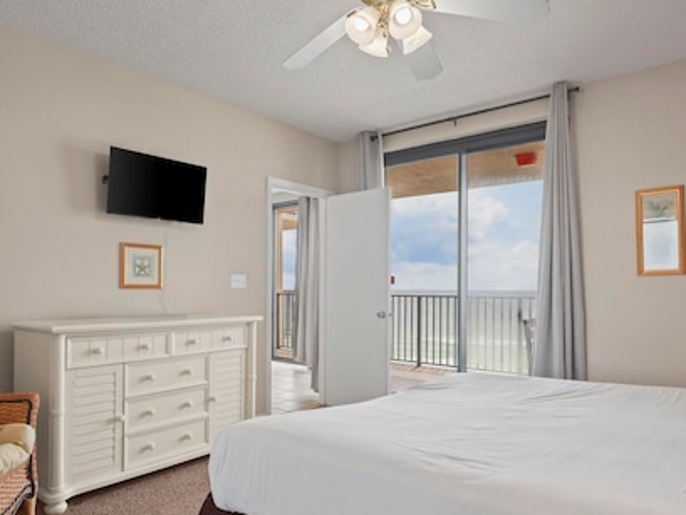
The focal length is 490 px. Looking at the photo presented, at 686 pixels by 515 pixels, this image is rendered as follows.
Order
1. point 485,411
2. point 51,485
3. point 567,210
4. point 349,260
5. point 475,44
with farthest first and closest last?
point 349,260, point 567,210, point 475,44, point 51,485, point 485,411

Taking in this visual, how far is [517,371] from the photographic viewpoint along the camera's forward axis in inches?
213

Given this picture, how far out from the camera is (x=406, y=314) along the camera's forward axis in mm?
6416

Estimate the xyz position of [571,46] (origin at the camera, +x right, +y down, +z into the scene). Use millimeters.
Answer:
(1400, -1289, 3159)

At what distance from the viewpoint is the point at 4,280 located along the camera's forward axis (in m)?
2.76

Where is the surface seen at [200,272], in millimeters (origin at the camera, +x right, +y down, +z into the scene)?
(-1104, 125, 3803)

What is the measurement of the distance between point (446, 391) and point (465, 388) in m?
0.13

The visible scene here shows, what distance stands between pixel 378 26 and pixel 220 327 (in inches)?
81.7

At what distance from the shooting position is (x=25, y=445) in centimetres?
205

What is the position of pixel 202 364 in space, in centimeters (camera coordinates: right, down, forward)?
(-92, 70, 316)

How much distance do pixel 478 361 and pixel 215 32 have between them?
14.4 ft

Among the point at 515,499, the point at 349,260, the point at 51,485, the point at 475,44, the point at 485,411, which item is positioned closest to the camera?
the point at 515,499

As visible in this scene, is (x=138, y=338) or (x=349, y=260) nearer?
(x=138, y=338)

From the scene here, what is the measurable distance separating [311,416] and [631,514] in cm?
100

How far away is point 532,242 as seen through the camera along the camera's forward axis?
4.59 m

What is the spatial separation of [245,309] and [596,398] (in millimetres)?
2776

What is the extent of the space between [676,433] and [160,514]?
7.56 feet

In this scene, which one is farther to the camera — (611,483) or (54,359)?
(54,359)

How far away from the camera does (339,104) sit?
163 inches

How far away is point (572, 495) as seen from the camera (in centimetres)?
109

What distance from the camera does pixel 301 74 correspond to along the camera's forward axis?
3.57 meters

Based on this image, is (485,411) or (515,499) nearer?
(515,499)

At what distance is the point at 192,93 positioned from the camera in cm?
382
